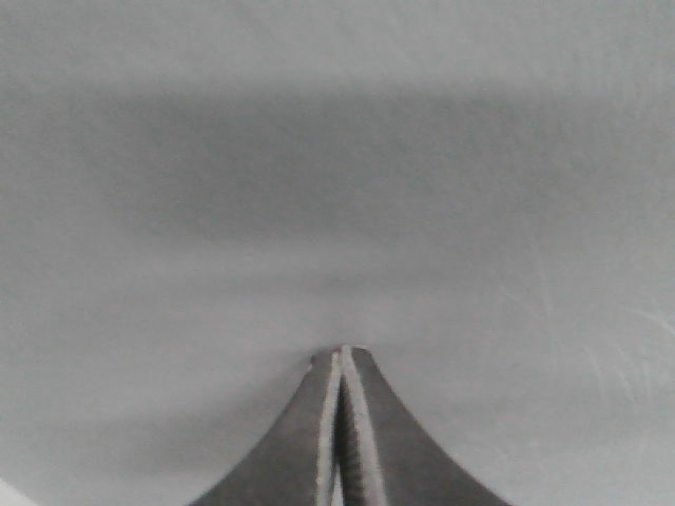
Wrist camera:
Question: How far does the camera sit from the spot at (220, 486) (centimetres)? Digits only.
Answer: 6.6

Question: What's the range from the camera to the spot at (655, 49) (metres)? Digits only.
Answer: 0.086

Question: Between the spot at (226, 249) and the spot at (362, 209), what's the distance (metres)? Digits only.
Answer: 0.028

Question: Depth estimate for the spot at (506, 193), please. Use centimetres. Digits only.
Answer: 9.9

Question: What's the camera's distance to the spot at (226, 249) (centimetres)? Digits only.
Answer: 10.2

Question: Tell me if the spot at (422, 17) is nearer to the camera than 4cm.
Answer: no

